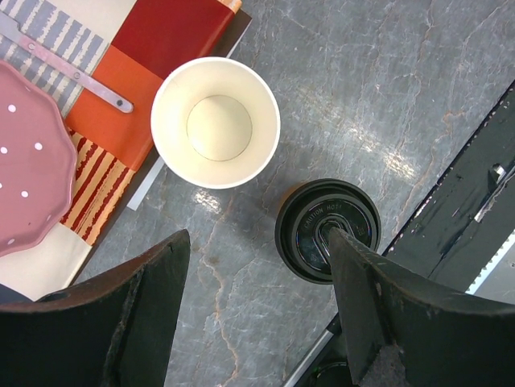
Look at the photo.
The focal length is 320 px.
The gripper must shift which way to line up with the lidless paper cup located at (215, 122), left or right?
left
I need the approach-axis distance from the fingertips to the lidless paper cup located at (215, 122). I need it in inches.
6.4
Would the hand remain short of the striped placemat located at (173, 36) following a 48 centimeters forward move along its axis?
nope
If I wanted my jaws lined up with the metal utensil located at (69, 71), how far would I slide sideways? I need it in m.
left 0.184
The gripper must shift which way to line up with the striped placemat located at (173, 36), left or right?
left
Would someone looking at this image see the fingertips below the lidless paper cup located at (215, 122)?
yep
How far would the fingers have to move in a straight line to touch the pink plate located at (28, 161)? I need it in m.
0.283
